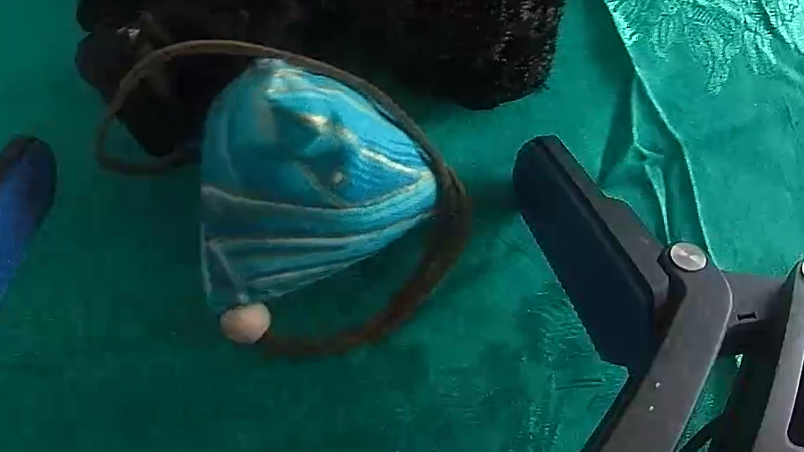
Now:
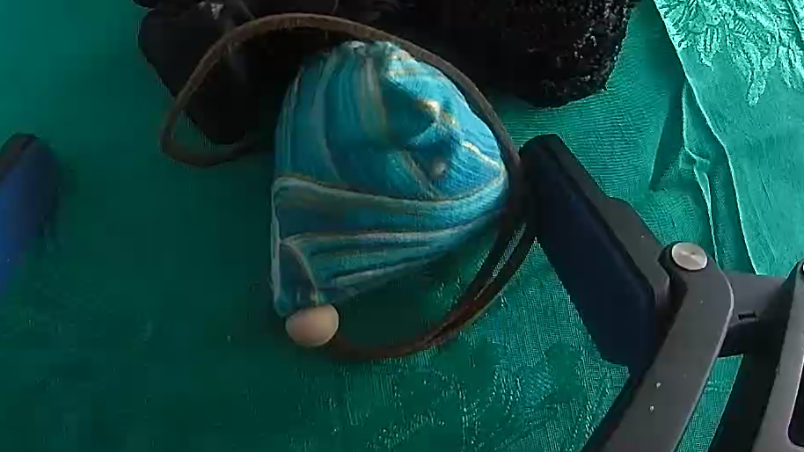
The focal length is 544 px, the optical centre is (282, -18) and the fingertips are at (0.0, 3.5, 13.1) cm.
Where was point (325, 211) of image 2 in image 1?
[239, 217]
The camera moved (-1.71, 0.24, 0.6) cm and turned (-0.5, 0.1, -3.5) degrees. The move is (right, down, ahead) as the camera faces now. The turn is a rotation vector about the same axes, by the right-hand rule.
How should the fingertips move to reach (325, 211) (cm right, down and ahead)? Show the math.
Match in image 1: (239, 217)
Lens distortion: too large to triangulate
Depth ≈ 7.8 cm
Right of the camera ≈ 0.7 cm
Down from the camera ≈ 3.5 cm
From the fingertips = (right, down, depth) − fingertips = (0.7, 3.5, 7.8) − (0.0, 3.5, 13.1) = (0.7, 0.0, -5.3) cm
Between the fingers? no
